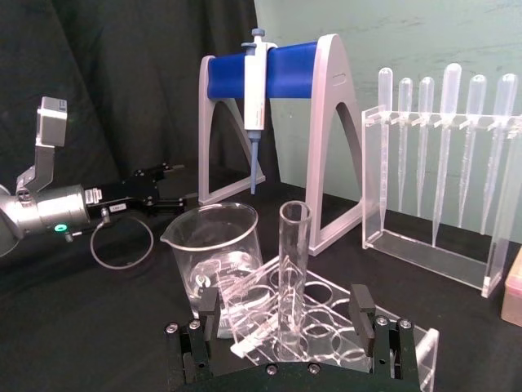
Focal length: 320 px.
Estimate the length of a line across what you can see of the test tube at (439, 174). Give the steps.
Physical size: about 20.0 cm
Opposite edges: (432, 241), (453, 63)
Size in the image = sqrt((453 - 432)^2 + (241 - 63)^2) = 179 px
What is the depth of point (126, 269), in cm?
48.3
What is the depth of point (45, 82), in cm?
70.3
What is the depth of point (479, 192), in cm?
69.0
